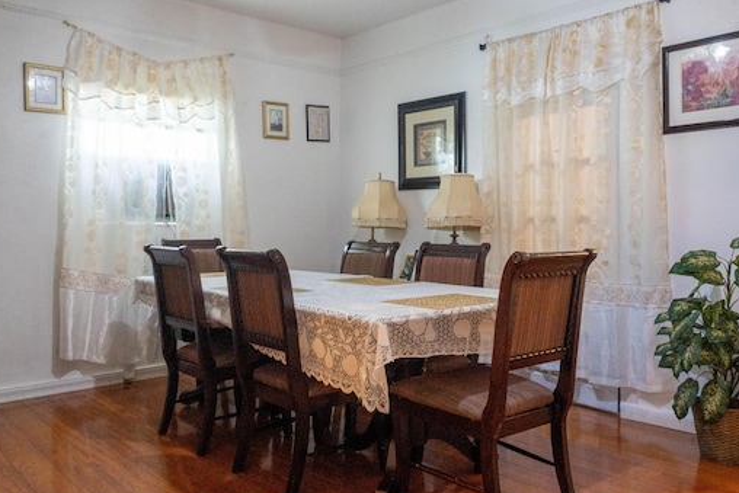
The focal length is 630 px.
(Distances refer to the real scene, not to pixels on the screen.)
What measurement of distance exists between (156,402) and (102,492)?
1.26 metres

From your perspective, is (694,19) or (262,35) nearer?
(694,19)

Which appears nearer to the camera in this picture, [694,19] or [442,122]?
[694,19]

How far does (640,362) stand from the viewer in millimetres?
3271

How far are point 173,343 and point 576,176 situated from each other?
7.61 ft

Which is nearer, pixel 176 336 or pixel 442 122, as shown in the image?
pixel 176 336

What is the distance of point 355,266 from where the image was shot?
12.2ft

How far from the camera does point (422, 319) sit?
2.13 metres

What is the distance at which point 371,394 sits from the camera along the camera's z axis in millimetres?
2010

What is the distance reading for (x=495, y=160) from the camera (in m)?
3.92

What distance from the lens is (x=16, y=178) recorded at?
357cm

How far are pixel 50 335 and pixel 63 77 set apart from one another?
1.53 m

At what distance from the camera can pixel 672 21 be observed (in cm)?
320

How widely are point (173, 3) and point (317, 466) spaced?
3179 millimetres

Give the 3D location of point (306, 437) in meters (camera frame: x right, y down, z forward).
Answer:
(-0.23, 0.68, 2.26)

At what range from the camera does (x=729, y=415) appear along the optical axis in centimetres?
267

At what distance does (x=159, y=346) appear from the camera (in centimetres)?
414

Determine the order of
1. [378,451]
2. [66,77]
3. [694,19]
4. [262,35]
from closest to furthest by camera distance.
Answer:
[378,451] → [694,19] → [66,77] → [262,35]

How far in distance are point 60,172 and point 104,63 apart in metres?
0.73

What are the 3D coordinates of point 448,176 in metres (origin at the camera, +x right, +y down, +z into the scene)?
(0.48, -0.42, 3.86)

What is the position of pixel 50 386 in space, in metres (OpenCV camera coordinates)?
(-1.89, 0.83, 3.72)

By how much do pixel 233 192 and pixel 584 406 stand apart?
265cm

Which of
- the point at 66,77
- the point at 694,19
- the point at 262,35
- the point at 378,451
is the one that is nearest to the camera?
the point at 378,451
